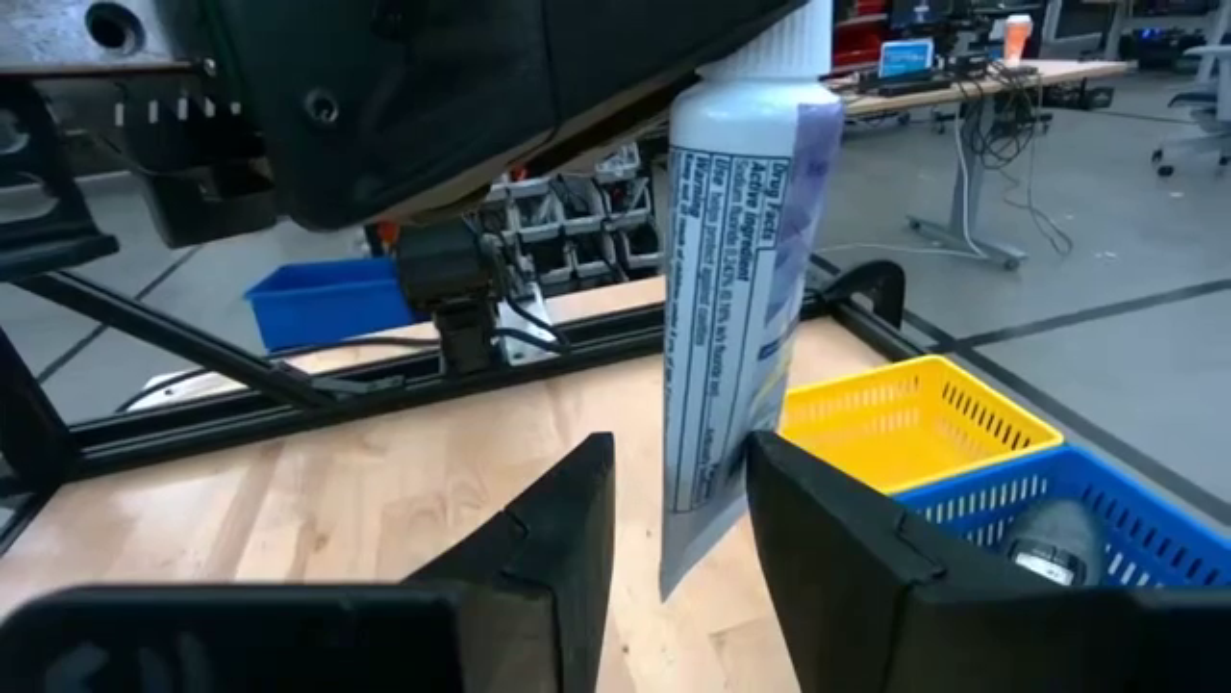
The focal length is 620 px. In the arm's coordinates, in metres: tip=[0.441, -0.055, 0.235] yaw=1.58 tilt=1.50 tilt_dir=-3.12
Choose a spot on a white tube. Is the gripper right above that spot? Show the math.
White tube: at (758, 116)
Spot straight below the gripper: (679, 455)
Error right in the image ≈ 0.013 m
Error up in the image ≈ -0.011 m (as if seen from straight overhead; perspective puts the point's pixel above the landing spot)
Image right, in the arm's axes = (cos(yaw), sin(yaw)) = (cos(1.58), sin(1.58)) = (-0.009, 1.000)
Image up, in the arm's axes = (-sin(yaw), cos(yaw)) = (-1.000, -0.009)
Move = error right × image right + error up × image up = 0.013 × (-0.009, 1.000) + (-0.011) × (-1.000, -0.009) = (0.011, 0.013) m
New position = tip + move = (0.441, -0.055) + (0.011, 0.013) = (0.452, -0.042) m
Length of the move = √(0.011² + 0.013²) = 0.017 m
Lined up (within 0.02 m)? 0.017 < 0.02, so yes
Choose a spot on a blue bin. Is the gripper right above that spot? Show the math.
Blue bin: at (1164, 551)
Spot straight below the gripper: (679, 455)
Error right in the image ≈ 0.240 m
Error up in the image ≈ 0.147 m (as if seen from straight overhead; perspective puts the point's pixel below the landing spot)
Image right, in the arm's axes = (cos(yaw), sin(yaw)) = (cos(1.58), sin(1.58)) = (-0.009, 1.000)
Image up, in the arm's axes = (-sin(yaw), cos(yaw)) = (-1.000, -0.009)
Move = error right × image right + error up × image up = 0.240 × (-0.009, 1.000) + 0.147 × (-1.000, -0.009) = (-0.149, 0.239) m
New position = tip + move = (0.441, -0.055) + (-0.149, 0.239) = (0.292, 0.184) m
Length of the move = √((-0.149)² + 0.239²) = 0.282 m
Lined up (within 0.02 m)? 0.282 ≥ 0.02, so no
